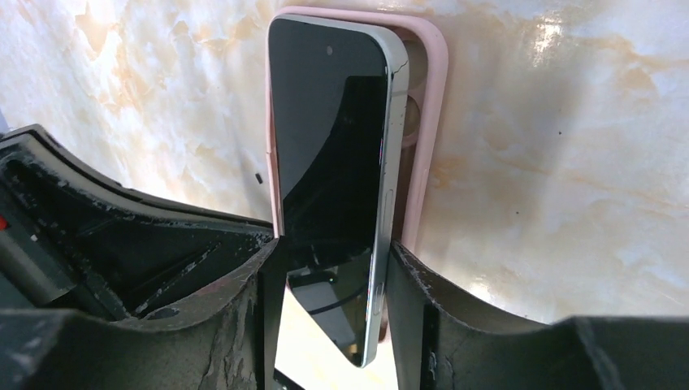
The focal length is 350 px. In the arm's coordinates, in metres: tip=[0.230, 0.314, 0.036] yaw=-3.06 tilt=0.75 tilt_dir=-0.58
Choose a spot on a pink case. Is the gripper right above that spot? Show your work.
Pink case: pixel (412, 28)
Spot straight below the gripper: (338, 243)
Gap right in the image: about 0.019 m
Gap up in the image: about 0.084 m
Image right, in the arm's axes = (cos(yaw), sin(yaw)) = (cos(-3.06), sin(-3.06)) = (-0.997, -0.082)
Image up, in the arm's axes = (-sin(yaw), cos(yaw)) = (0.082, -0.997)
Move = gap right * image right + gap up * image up = 0.019 * (-0.997, -0.082) + 0.084 * (0.082, -0.997) = (-0.012, -0.085) m
Goal = tip + move = (0.230, 0.314) + (-0.012, -0.085) = (0.218, 0.229) m
Distance to move = sqrt((-0.012)^2 + (-0.085)^2) = 0.086 m
Lined up (within 0.02 m)? 0.086 >= 0.02, so no
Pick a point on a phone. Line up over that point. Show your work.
Phone: pixel (338, 61)
Spot straight below the gripper: (338, 243)
Gap right in the image: about -0.001 m
Gap up in the image: about 0.072 m
Image right, in the arm's axes = (cos(yaw), sin(yaw)) = (cos(-3.06), sin(-3.06)) = (-0.997, -0.082)
Image up, in the arm's axes = (-sin(yaw), cos(yaw)) = (0.082, -0.997)
Move = gap right * image right + gap up * image up = -0.001 * (-0.997, -0.082) + 0.072 * (0.082, -0.997) = (0.007, -0.072) m
Goal = tip + move = (0.230, 0.314) + (0.007, -0.072) = (0.237, 0.242) m
Distance to move = sqrt(0.007^2 + (-0.072)^2) = 0.072 m
Lined up already (within 0.02 m)? 0.072 >= 0.02, so no
